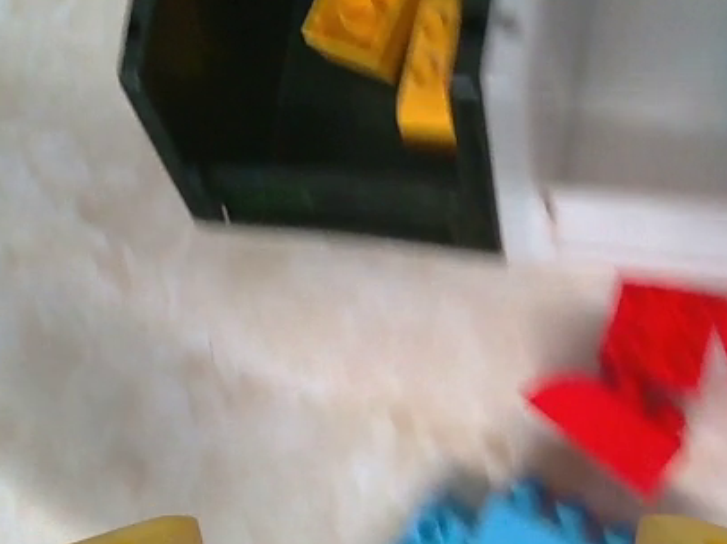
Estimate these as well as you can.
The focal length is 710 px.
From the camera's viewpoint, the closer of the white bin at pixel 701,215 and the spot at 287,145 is the white bin at pixel 701,215.
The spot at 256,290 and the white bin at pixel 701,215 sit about 175 millimetres from each other.
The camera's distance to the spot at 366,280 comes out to 274 millimetres.
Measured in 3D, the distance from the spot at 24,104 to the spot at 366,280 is 208 millimetres.
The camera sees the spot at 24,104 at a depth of 361 millimetres.
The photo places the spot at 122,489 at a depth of 313 millimetres.
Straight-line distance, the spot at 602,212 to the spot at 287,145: 141 millimetres.
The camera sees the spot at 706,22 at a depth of 228 millimetres.
